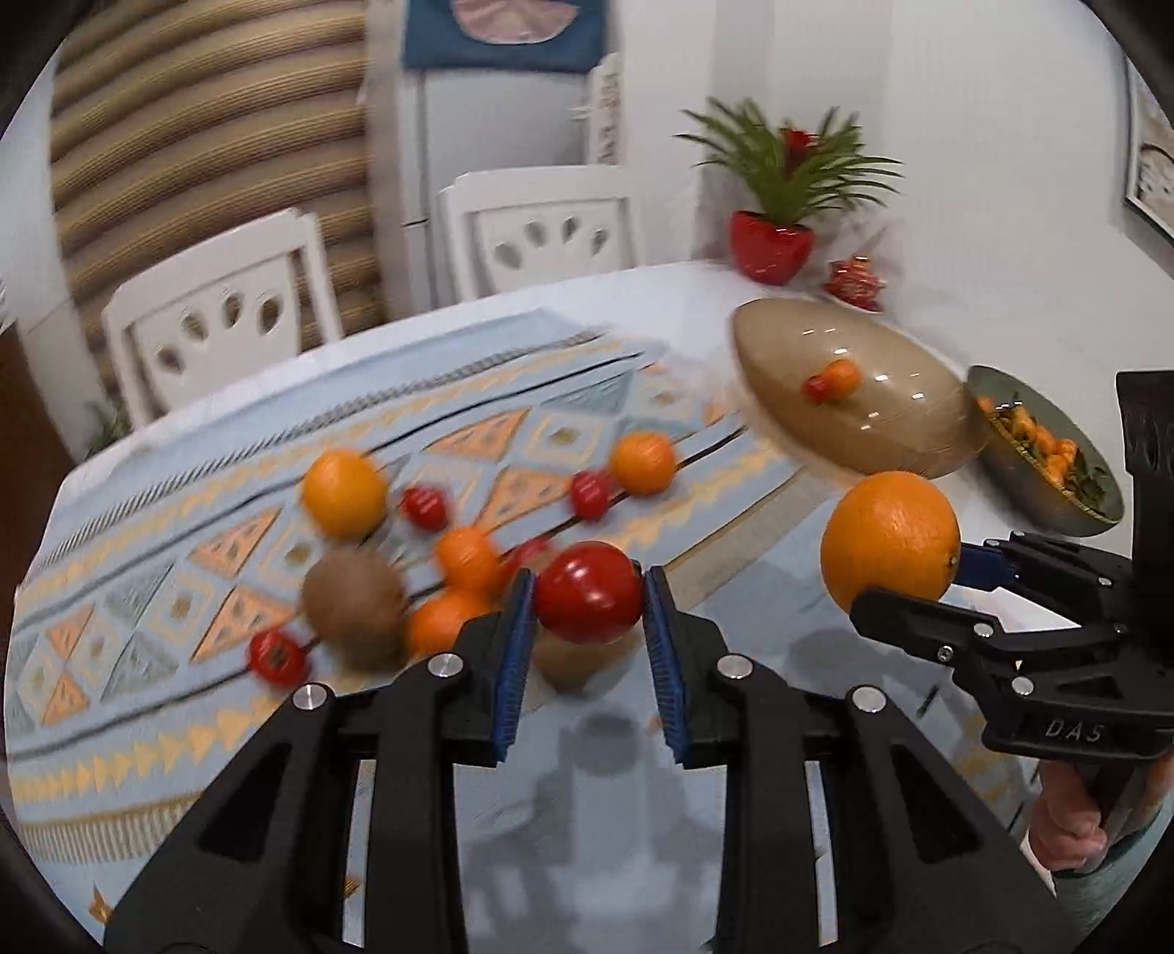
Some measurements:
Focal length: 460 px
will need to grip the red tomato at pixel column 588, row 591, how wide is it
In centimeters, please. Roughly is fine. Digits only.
3
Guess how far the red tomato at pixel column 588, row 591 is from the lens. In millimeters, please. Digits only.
108
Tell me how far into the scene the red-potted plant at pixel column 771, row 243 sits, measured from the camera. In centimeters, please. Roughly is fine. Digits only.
63
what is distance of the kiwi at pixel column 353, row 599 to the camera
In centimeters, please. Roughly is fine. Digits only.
18
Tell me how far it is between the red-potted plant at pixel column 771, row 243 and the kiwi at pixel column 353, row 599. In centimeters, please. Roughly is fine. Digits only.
74
